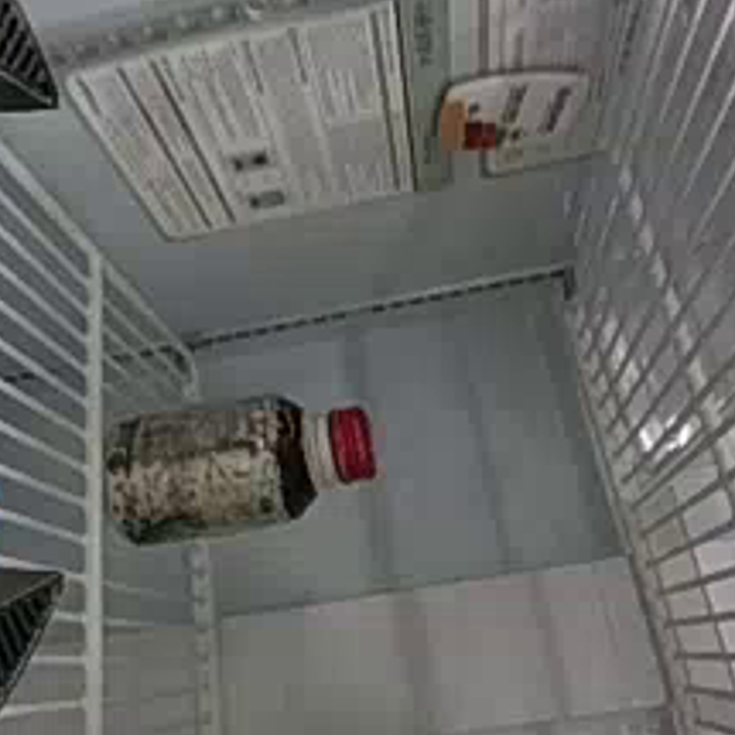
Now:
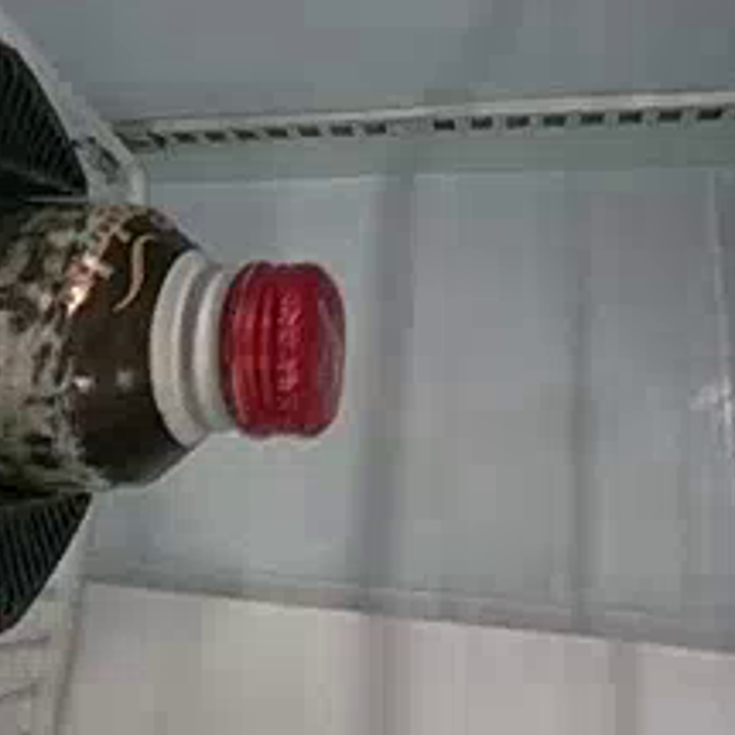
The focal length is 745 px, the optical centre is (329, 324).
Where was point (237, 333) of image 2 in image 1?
[337, 439]
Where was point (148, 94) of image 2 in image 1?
[206, 319]
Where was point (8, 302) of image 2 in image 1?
[244, 444]
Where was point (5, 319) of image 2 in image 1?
[245, 451]
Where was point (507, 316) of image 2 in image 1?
[434, 408]
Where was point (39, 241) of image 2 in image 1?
[247, 417]
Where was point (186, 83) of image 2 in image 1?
[230, 310]
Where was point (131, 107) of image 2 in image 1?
[194, 327]
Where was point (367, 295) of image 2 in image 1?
hidden
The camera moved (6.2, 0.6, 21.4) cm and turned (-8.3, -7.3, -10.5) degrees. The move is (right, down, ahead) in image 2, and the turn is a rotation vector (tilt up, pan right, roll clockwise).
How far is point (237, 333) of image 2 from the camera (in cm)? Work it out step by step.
In image 1: (337, 439)
Lens distortion: small
With the camera's turn undone = (337, 439) rotated by (8.3, 7.3, 10.5) degrees = (420, 339)
Disparity in x = 420 - 237 = 183 px
Pixels from centre = 420 - 329 = 91 px
Depth = (focal length * move right - pixels from centre * move ahead) / disparity = (745 * 6.2 - 91 * 21.4) / 183 = (4619 - 1947.4) / 183 = 2671.6 / 183 = 14.6 cm
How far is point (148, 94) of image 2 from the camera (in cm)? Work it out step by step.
In image 1: (206, 319)
Lens distortion: small
With the camera's turn undone = (206, 319) rotated by (8.3, 7.3, 10.5) degrees = (314, 198)
Disparity in x = 314 - 148 = 166 px
Pixels from centre = 314 - 329 = -15 px
Depth = (focal length * move right - pixels from centre * move ahead) / disparity = (745 * 6.2 - (-15) * 21.4) / 166 = (4619 - (-321)) / 166 = 4940 / 166 = 29.8 cm
